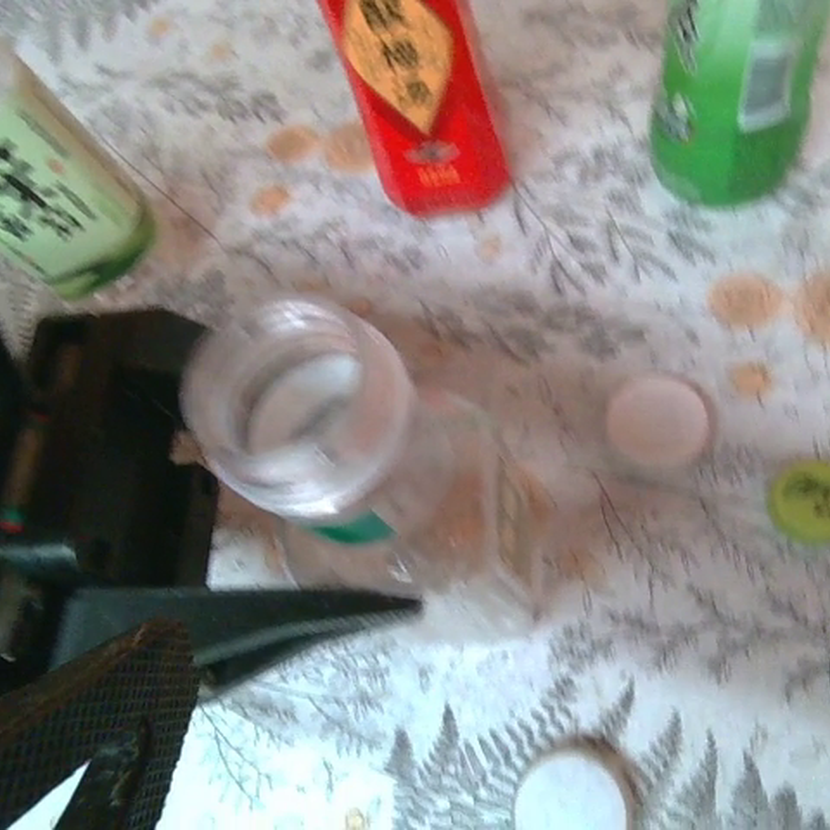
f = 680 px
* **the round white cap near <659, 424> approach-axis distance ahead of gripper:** 164 mm
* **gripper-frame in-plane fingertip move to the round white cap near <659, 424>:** 61 mm right; 48 mm down
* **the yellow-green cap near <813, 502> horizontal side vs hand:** right
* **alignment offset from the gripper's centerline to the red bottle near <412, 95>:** 36 mm left; 67 mm up
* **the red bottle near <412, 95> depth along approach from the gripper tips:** 222 mm
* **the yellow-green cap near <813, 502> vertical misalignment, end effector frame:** 63 mm down
